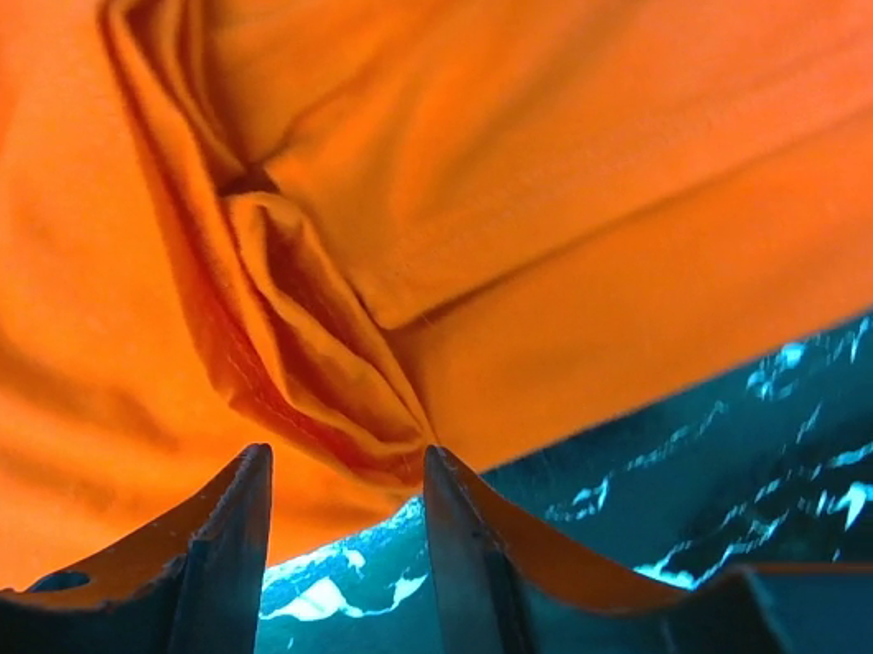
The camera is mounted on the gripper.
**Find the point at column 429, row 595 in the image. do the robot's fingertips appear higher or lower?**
Higher

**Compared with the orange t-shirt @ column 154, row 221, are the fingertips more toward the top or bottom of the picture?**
Bottom

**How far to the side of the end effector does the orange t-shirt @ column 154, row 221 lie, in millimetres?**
Left 42 mm

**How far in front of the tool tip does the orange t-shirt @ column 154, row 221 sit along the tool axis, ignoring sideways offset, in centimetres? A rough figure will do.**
4 cm

